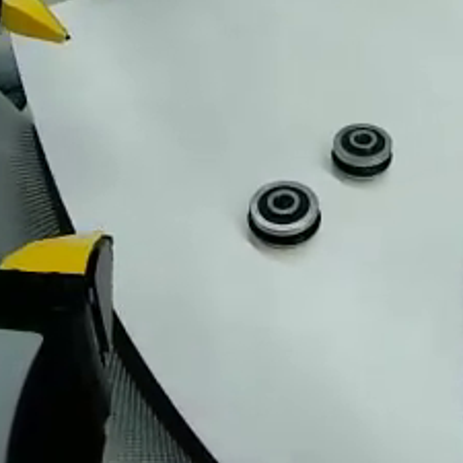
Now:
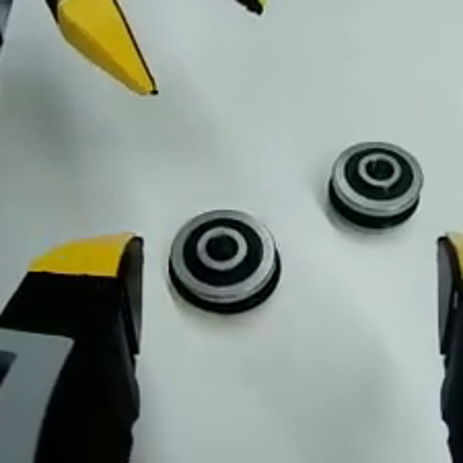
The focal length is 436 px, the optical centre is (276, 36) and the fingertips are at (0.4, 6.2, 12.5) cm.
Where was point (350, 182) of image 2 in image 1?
[345, 148]
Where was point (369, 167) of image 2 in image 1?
[356, 138]
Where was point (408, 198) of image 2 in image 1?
[385, 153]
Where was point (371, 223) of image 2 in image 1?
[363, 172]
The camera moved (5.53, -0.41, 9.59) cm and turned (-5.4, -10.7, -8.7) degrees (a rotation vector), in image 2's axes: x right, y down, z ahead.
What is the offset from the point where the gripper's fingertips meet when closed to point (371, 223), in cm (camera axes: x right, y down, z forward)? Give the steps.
In image 1: (363, 172)
Lens distortion: large, but it has little effect on this depth
Without the rotation = (363, 172) rotated by (5.4, 10.7, 8.7) degrees = (429, 152)
Shift in y = 152 - 223 = -71 px
Pixels from centre = 152 - 36 = 116 px
Depth = (focal length × move down - pixels from centre × move ahead) / shift = (436 × (-0.41) - 116 × 9.59) / (-71) = (-178.76 - 1112.44) / (-71) = -1291.2 / (-71) = 18.2 cm
Right of the camera ≈ 4.3 cm
Down from the camera ≈ 8.5 cm
Offset = (right, down, depth) - fingertips = (4.3, 8.5, 18.2) - (0.4, 6.2, 12.5) = (3.9, 2.3, 5.7) cm
Is that point where the fingertips would close? no
